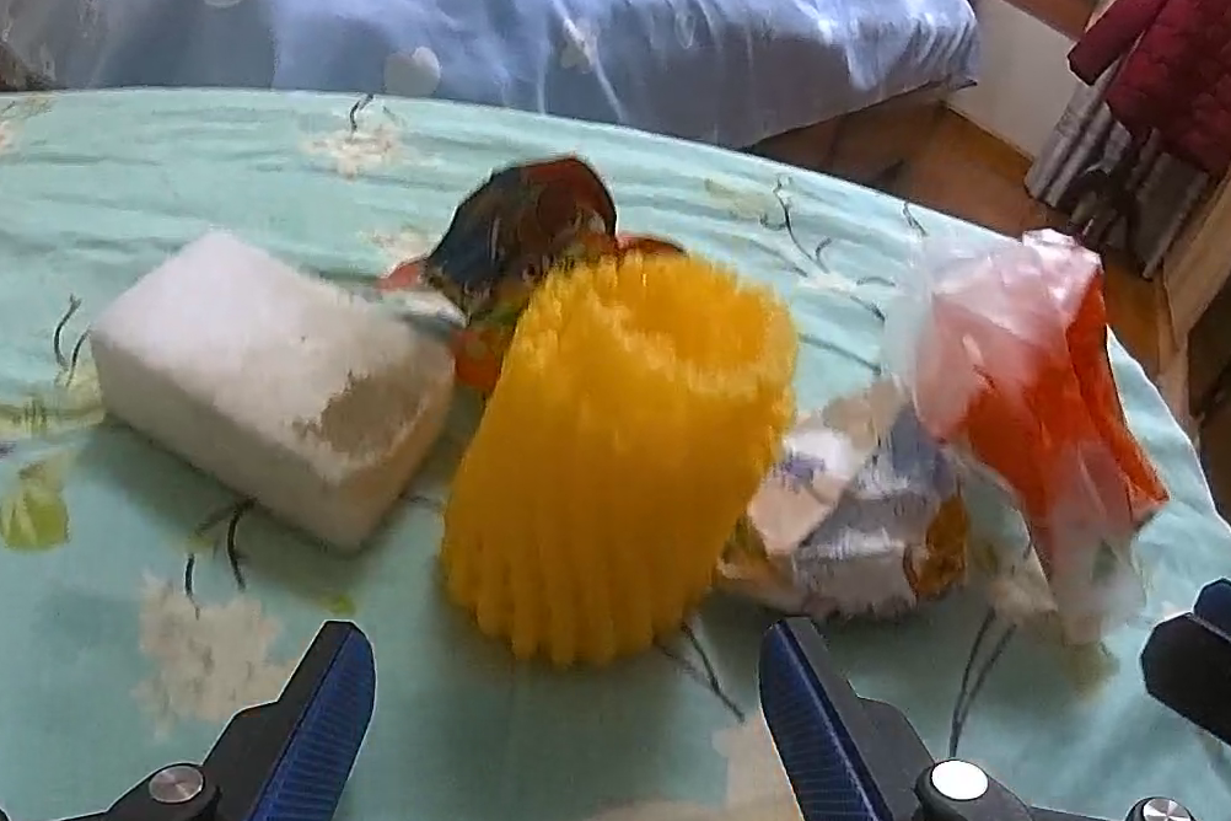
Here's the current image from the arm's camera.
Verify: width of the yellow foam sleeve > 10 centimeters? no
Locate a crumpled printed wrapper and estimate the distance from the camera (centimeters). 864,532, 16.4 centimeters
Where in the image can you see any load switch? I'd need a view that shows the load switch, and this one doesn't.
